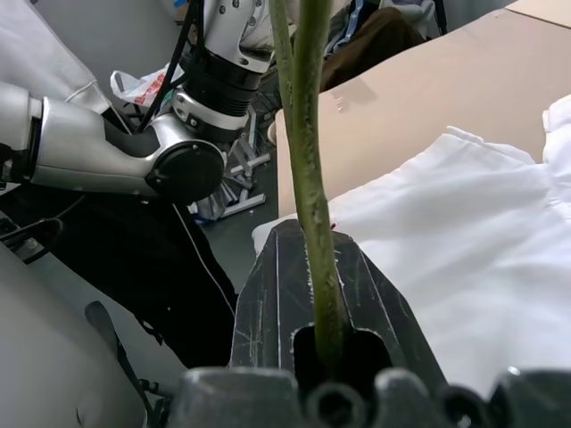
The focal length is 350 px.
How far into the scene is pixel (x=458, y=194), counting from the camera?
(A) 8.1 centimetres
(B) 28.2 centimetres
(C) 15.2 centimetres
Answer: B
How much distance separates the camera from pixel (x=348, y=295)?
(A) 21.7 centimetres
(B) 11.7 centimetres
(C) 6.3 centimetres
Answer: C
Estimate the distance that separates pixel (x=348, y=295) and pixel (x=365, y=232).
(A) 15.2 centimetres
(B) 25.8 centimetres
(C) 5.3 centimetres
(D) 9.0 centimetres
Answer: B
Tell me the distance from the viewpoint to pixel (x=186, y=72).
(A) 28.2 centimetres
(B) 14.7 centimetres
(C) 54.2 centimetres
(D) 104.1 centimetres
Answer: A
